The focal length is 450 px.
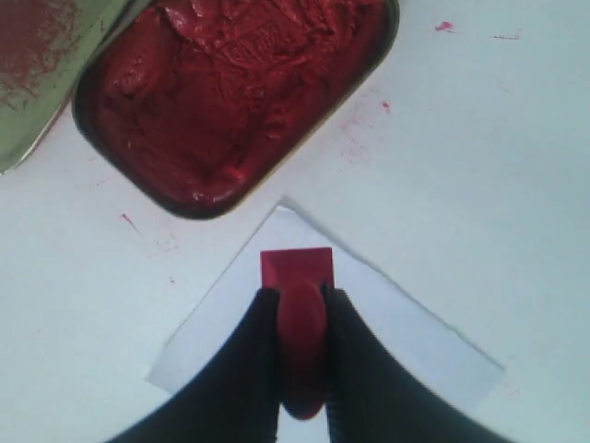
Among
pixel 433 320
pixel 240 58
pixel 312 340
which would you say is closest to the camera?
pixel 312 340

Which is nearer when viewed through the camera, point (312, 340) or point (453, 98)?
point (312, 340)

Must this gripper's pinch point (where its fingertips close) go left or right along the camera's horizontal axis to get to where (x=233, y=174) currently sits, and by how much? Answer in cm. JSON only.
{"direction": "left", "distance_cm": 2.7}

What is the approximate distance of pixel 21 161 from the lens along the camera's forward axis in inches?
8.11

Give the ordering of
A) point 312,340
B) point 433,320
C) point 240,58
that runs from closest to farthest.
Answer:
point 312,340, point 240,58, point 433,320

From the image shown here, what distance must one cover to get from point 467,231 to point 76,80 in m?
0.19

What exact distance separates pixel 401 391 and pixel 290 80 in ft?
0.51

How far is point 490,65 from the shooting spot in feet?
0.70

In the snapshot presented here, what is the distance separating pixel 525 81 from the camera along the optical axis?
215 millimetres

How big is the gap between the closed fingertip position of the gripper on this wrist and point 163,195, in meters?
0.10

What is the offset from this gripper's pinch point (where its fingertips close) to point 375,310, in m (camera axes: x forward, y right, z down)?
(0.103, 0.039, 0.022)

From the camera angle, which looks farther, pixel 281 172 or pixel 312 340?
pixel 281 172

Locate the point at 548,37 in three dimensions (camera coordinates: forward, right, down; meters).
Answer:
(0.213, 0.119, -0.076)

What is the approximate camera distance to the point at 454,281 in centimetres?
22.3

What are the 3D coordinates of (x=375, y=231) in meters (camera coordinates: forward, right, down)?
(0.219, 0.040, 0.015)

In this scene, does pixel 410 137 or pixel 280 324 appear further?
pixel 410 137

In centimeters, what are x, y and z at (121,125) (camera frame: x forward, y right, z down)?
(19.0, -7.2, -3.1)

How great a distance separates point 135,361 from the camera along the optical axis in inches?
8.71

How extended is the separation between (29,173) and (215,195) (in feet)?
0.29

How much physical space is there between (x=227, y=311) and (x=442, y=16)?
0.17 metres

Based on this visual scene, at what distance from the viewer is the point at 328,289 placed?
114 millimetres

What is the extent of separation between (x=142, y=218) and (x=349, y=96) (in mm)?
112

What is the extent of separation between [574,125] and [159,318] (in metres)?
0.22

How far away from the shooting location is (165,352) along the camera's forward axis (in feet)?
0.73

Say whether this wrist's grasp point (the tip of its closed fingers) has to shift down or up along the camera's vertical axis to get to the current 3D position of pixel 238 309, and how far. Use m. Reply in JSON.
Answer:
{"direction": "down", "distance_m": 0.021}

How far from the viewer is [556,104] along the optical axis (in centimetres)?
21.6

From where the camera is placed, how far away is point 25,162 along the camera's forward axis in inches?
8.24
